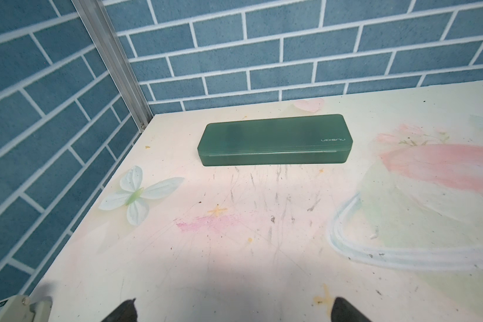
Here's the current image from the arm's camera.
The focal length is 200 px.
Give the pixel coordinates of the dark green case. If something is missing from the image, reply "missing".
(275,138)
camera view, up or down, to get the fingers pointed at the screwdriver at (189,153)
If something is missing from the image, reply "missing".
missing
